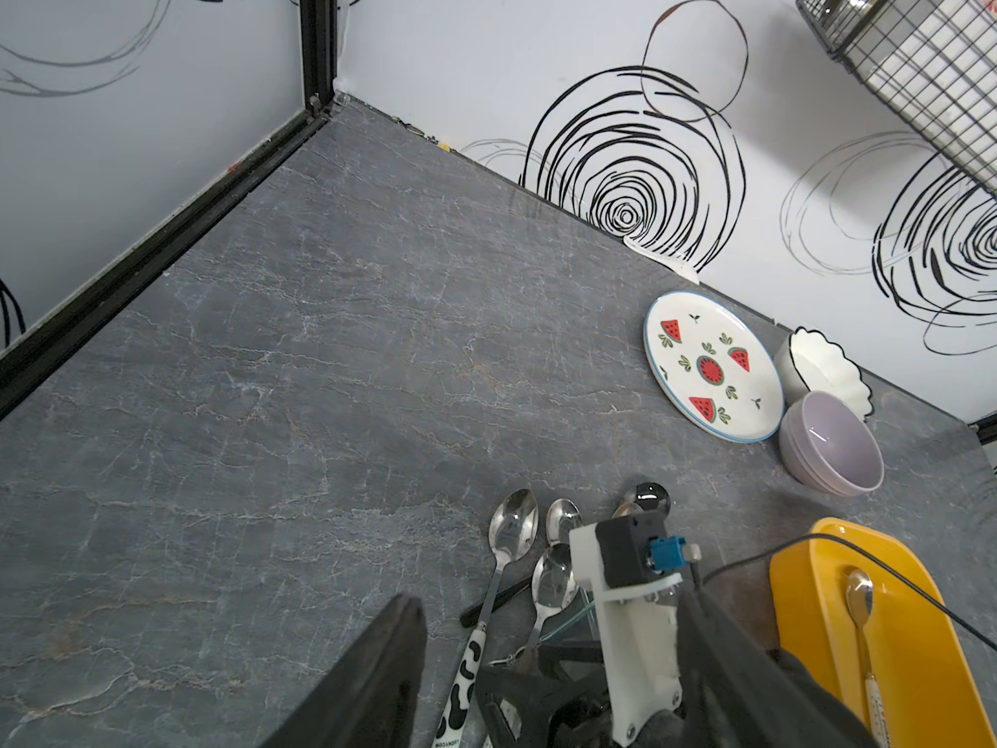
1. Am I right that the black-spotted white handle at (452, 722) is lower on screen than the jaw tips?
yes
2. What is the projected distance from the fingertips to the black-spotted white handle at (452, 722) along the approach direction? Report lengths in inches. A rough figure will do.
about 3 in
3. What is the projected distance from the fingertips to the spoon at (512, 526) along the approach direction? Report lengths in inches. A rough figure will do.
about 8 in
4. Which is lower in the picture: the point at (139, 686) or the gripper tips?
the point at (139, 686)
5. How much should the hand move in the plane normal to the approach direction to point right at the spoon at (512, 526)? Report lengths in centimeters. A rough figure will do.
3 cm left, then 18 cm down
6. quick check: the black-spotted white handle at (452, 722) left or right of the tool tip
left
